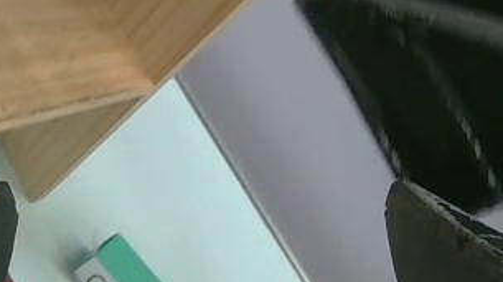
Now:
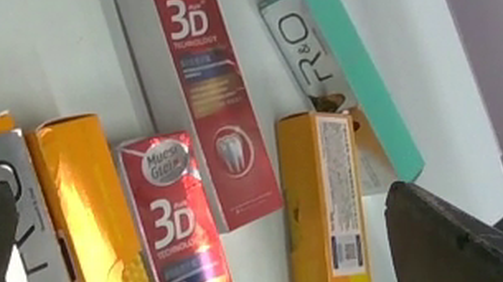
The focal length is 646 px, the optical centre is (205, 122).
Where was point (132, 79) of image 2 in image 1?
out of view
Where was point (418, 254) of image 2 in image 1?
on the gripper
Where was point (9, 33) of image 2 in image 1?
out of view
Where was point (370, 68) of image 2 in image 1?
out of view
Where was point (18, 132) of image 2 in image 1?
out of view
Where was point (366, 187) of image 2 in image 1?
out of view
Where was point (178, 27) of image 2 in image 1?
out of view
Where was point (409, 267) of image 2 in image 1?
on the gripper
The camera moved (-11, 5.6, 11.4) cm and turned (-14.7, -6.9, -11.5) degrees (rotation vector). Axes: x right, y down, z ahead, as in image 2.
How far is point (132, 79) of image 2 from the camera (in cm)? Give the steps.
In image 1: out of view, so can't triangulate
Depth ≈ 44.3 cm
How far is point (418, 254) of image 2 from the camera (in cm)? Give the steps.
In image 1: it moves with the camera, so can't triangulate
Depth ≈ 12.7 cm
